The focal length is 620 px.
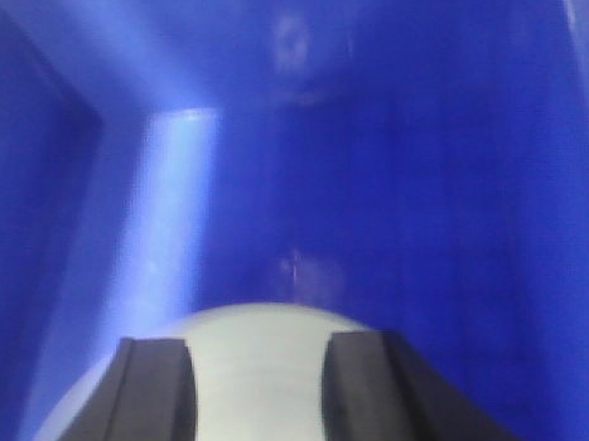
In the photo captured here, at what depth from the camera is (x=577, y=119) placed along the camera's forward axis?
0.24 meters

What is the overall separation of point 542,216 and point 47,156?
33.4cm

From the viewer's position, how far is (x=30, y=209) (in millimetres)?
428

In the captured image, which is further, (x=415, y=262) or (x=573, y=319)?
(x=415, y=262)

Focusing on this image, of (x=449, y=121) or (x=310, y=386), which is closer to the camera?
(x=310, y=386)

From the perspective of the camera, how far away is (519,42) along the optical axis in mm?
321

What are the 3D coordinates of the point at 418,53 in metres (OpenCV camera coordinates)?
(0.082, -0.112, 0.422)

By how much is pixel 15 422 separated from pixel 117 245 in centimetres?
13.2

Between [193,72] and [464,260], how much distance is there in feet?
0.75

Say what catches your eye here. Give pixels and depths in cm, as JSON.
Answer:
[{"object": "blue bin", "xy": [405, 175], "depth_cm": 42.8}, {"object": "green plate", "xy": [256, 440], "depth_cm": 32.0}]

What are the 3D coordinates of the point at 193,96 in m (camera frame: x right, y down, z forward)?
(-0.078, -0.096, 0.474)

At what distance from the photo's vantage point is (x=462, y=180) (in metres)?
0.41

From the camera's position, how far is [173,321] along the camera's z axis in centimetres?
40.2

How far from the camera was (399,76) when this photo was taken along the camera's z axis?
0.44m

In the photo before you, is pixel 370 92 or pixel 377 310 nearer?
pixel 377 310

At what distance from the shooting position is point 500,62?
377mm

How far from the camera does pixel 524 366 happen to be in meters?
0.34

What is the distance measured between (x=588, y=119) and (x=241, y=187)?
26.4cm
